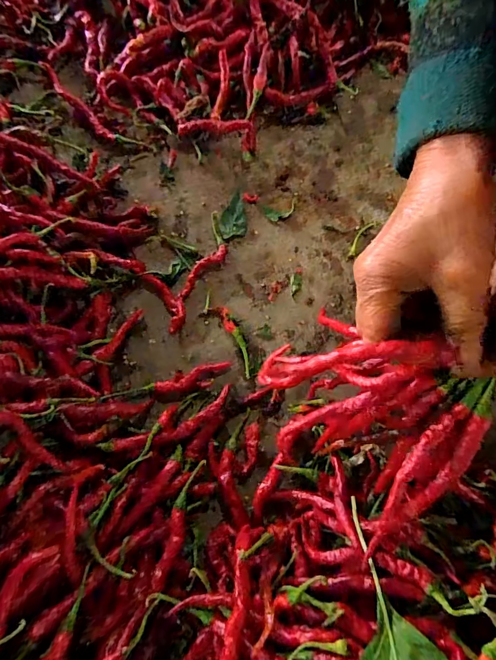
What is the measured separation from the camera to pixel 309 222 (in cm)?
43.8

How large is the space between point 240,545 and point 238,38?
53.0 centimetres

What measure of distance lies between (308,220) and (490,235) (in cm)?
25.6

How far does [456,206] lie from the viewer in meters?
0.201

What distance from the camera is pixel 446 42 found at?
0.686 ft

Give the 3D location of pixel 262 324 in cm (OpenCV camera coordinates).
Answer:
(1.6, -0.6, 41.7)

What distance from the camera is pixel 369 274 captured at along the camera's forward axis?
8.70 inches

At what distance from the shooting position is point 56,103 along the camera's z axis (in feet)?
1.576

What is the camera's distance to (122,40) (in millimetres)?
495

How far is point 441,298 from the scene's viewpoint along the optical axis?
221 mm

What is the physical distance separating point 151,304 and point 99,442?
0.490 feet

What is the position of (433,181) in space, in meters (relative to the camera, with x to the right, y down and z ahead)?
(0.099, -0.079, 0.208)

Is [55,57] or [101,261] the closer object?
[101,261]

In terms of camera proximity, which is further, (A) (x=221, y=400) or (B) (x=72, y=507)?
(A) (x=221, y=400)

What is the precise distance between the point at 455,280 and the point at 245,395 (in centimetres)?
23.8

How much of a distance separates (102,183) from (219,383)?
266 mm

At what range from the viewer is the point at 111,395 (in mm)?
393

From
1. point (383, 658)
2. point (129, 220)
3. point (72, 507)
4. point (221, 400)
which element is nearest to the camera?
point (383, 658)

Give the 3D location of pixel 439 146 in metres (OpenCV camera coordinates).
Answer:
(0.103, -0.100, 0.210)

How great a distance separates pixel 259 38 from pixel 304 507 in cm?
51.1

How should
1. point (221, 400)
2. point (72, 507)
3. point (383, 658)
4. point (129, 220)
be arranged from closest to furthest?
point (383, 658) < point (72, 507) < point (221, 400) < point (129, 220)

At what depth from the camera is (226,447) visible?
15.07 inches
